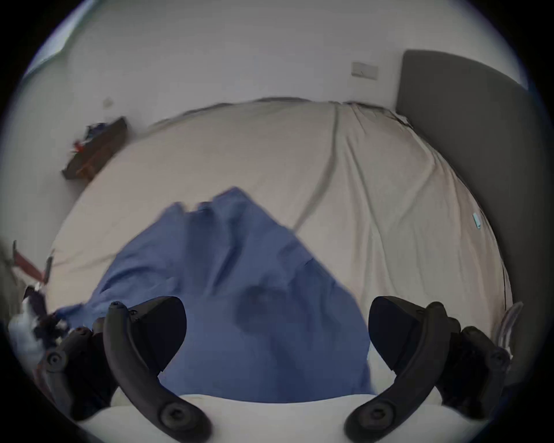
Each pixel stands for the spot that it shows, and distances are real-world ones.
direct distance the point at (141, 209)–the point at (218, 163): 10.3 inches
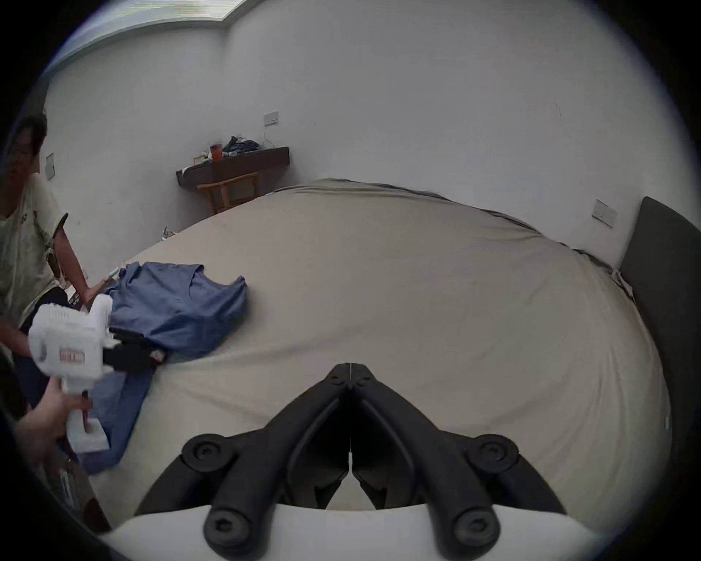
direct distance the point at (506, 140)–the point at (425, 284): 35.4 inches
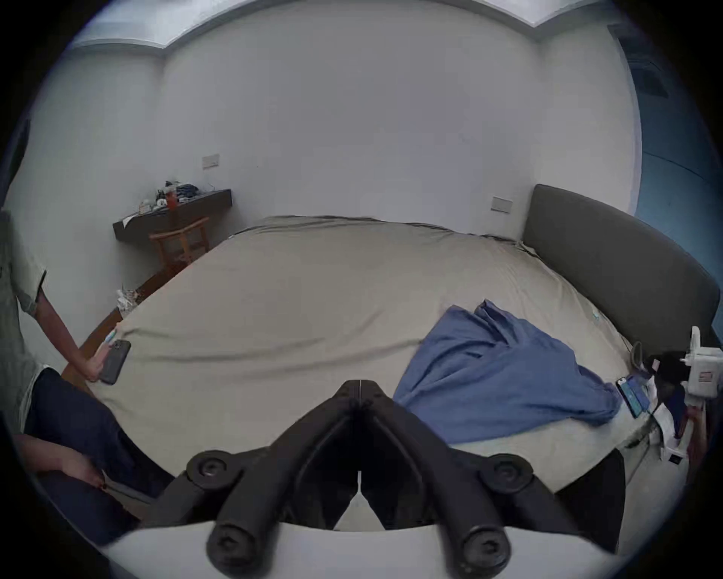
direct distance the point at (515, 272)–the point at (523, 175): 34.8 inches
